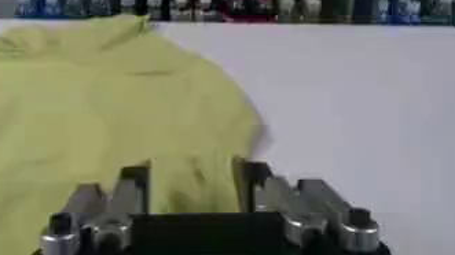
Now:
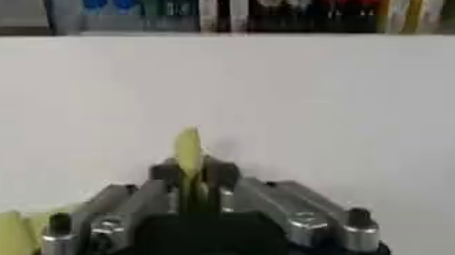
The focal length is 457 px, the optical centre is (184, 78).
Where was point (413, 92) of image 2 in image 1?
[193, 48]
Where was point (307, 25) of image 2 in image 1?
hidden
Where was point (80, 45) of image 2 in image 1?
out of view
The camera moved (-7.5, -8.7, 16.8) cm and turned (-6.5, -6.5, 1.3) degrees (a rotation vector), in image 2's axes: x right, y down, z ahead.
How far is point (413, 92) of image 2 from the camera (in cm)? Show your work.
Same point in image 1: (193, 48)
Lens distortion: small
With the camera's turn undone = (193, 48) rotated by (6.5, 6.5, -1.3) degrees = (244, -6)
Parallax in x = 244 - 413 = -169 px
Pixels from centre = 244 - 184 = 60 px
Depth = (focal length × move right - pixels from centre × move ahead) / parallax = (457 × (-7.5) - 60 × 16.8) / (-169) = (-3427.5 - 1008) / (-169) = -4435.5 / (-169) = 26.2 cm
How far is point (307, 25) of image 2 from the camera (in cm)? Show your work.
Same point in image 1: hidden, so can't triangulate
Depth by eye ≈ 108.5 cm
